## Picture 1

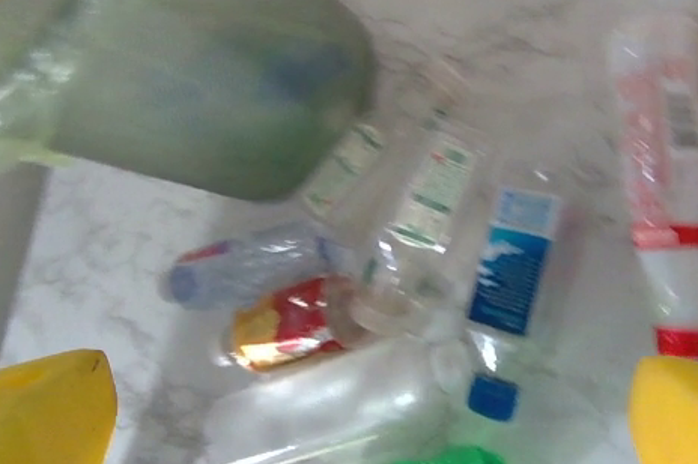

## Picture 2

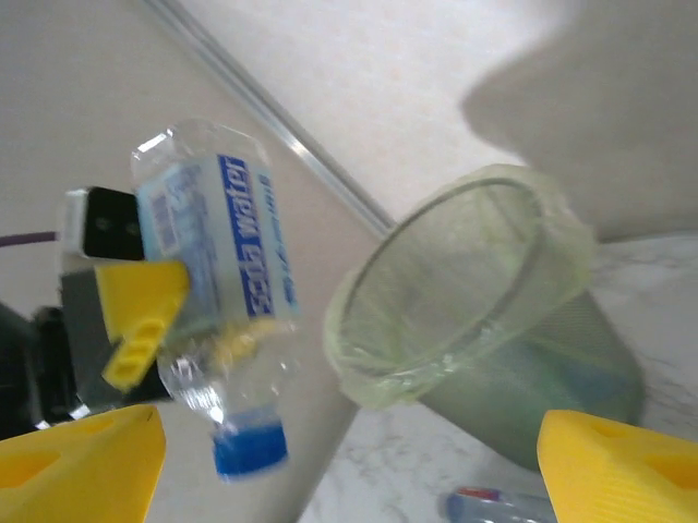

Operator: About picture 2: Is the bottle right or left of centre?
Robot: right
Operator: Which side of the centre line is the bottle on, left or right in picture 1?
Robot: left
